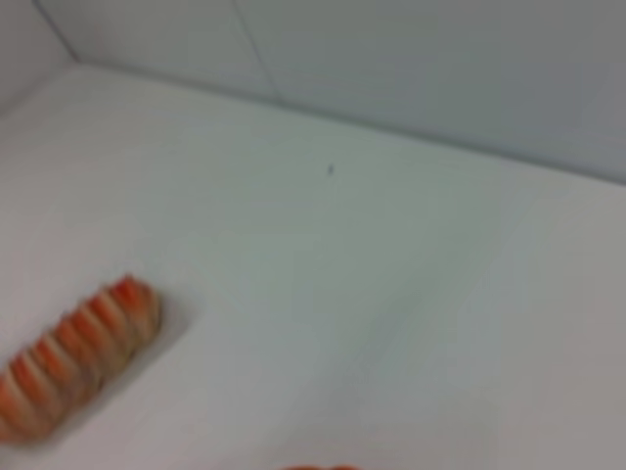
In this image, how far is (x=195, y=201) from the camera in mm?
509

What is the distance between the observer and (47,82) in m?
0.77

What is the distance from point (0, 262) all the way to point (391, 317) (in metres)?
0.37

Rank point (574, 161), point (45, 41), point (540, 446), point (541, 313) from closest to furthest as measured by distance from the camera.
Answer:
1. point (540, 446)
2. point (541, 313)
3. point (574, 161)
4. point (45, 41)

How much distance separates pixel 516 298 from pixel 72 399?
0.953 ft

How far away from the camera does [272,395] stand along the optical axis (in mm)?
359

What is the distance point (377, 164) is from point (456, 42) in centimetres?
11.4

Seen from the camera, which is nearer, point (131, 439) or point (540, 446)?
point (540, 446)

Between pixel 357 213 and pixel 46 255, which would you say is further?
pixel 46 255

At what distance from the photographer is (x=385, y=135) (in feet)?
1.61

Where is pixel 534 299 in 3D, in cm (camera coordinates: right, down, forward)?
(12.6, 3.7, 35.0)

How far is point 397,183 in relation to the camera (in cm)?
44.8

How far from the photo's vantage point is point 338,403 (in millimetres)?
343

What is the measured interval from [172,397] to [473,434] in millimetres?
188

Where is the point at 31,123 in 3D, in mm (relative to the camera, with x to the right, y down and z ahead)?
(-338, -132, 703)

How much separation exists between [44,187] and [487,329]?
18.14 inches

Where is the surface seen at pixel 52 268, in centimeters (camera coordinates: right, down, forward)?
(-22.6, 2.8, 50.5)

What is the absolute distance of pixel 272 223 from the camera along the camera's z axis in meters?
0.46

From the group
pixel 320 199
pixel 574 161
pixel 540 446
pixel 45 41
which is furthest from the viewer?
pixel 45 41

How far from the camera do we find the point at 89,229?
52.7 cm

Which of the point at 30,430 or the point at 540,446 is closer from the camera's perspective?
the point at 540,446

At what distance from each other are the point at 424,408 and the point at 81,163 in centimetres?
44.5

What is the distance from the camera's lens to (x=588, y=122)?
14.60 inches
